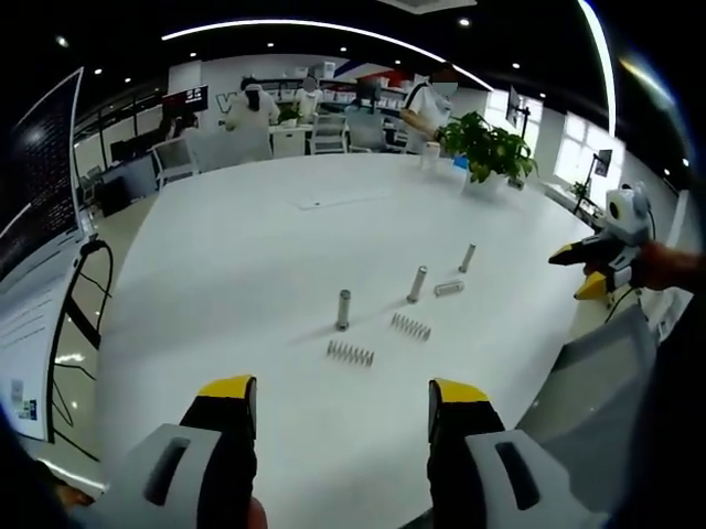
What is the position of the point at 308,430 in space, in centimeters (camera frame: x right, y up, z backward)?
(-3.7, -14.7, -18.4)

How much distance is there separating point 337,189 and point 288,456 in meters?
0.651

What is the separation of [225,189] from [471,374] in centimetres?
79.6

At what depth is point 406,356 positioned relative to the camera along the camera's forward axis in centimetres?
25.6

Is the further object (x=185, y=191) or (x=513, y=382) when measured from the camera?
(x=185, y=191)

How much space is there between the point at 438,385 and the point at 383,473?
0.143 metres

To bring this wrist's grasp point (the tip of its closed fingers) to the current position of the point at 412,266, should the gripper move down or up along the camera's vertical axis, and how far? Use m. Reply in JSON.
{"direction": "up", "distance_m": 0.074}

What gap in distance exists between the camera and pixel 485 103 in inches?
144.03

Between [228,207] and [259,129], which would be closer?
[228,207]

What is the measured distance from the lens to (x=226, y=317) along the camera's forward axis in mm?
277

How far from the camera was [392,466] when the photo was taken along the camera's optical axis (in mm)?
158

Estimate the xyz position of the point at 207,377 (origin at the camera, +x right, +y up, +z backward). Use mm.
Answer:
(-156, -115, -210)

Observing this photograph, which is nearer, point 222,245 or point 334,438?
point 334,438

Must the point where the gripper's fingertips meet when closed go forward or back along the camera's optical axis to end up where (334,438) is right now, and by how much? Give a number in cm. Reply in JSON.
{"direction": "forward", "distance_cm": 6.5}

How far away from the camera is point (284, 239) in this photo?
42.7 cm

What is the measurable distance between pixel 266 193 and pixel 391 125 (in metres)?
5.214

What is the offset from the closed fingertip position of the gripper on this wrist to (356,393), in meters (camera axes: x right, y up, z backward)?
(0.007, -0.064, -0.102)

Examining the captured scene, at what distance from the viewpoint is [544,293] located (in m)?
0.359

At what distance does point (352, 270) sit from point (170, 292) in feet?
0.998

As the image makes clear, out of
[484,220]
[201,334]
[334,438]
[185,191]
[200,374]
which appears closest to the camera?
[334,438]

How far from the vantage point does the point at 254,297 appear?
31.1 cm

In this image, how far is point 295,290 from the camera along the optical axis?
1.075 ft

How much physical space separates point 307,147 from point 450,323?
3.022 metres

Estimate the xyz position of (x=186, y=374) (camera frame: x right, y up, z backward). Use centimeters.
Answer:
(-18.5, -11.5, -20.6)

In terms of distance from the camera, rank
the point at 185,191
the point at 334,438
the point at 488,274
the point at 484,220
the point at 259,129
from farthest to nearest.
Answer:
the point at 259,129
the point at 185,191
the point at 484,220
the point at 488,274
the point at 334,438

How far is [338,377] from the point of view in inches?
9.13

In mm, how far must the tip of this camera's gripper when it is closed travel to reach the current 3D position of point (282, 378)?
140
